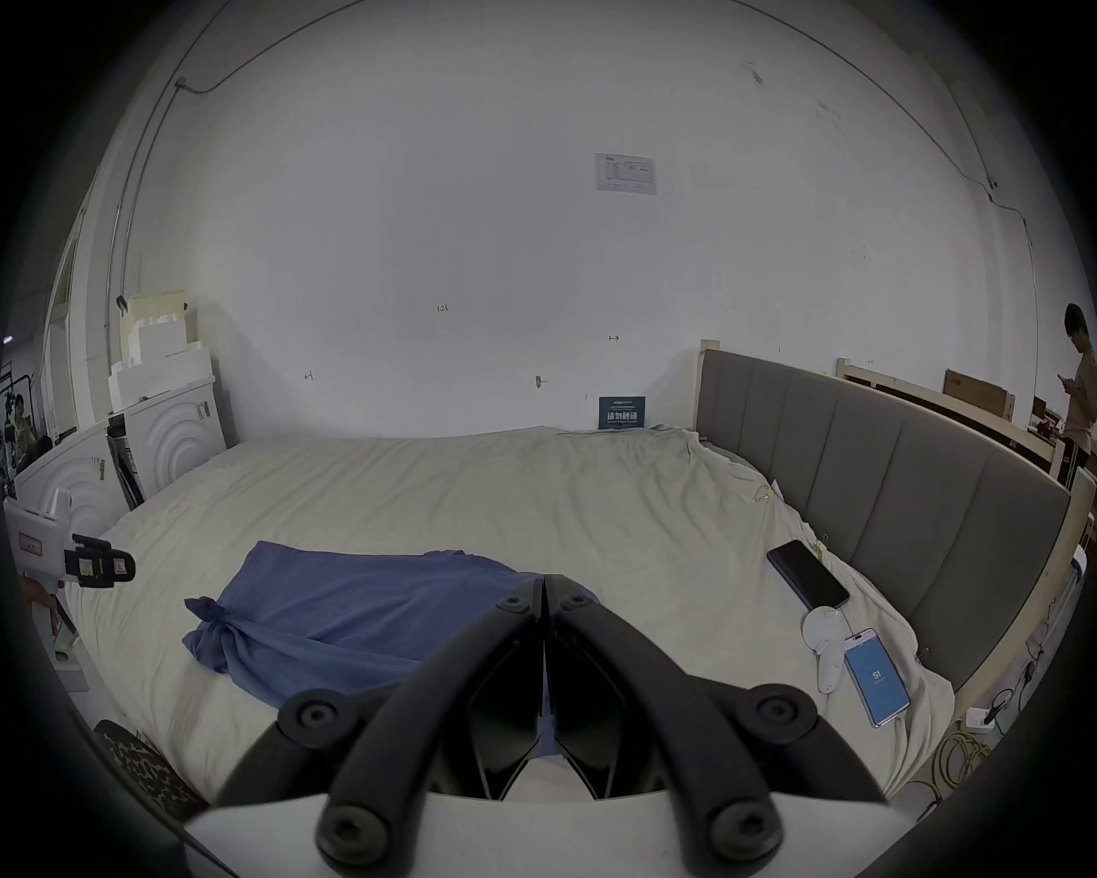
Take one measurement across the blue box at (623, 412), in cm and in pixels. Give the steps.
Physical size: about 17.7 cm
Endpoints: (599, 413), (645, 412)
Size in the image = sqrt((645 - 599)^2 + (413 - 412)^2) = 46 px
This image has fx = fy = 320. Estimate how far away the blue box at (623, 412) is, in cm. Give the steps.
Distance = focal length * physical size / size in the image = 320 * 17.7 / 46 = 123.1 cm
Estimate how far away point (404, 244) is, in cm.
97.3
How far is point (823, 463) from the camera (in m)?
0.476
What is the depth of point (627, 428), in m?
1.209
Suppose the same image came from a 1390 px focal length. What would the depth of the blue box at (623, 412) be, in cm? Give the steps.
Distance = focal length * physical size / size in the image = 1390 * 17.7 / 46 = 534.8 cm
